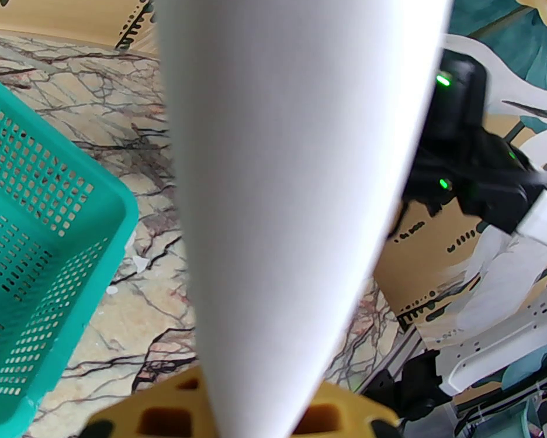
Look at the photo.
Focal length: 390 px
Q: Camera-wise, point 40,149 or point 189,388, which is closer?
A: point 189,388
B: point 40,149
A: A: point 189,388
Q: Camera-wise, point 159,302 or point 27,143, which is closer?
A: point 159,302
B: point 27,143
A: B: point 27,143
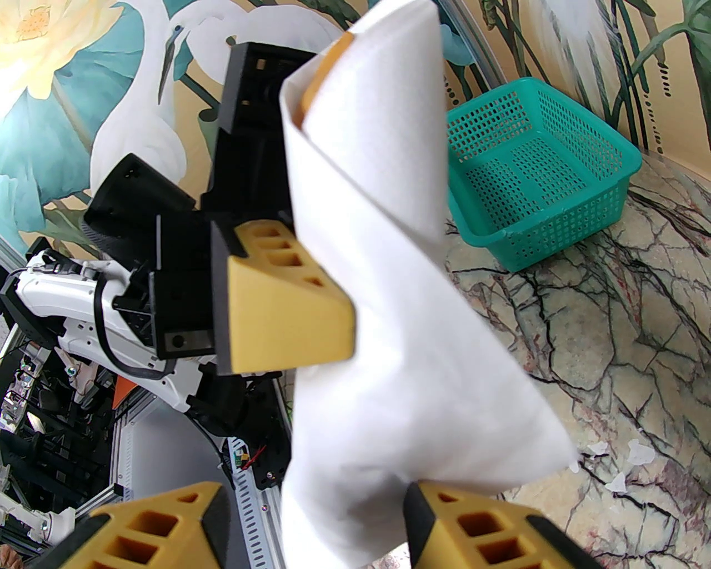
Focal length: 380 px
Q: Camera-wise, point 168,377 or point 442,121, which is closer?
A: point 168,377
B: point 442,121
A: B: point 442,121
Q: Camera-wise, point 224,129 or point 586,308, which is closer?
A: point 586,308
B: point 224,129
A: B: point 224,129
